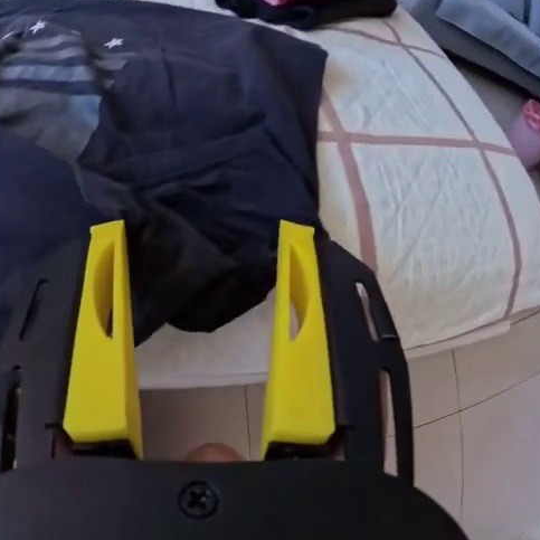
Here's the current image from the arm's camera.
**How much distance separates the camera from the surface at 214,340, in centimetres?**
20.8 cm.

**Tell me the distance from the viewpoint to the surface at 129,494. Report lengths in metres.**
0.041 m.

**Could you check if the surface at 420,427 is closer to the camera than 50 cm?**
No.

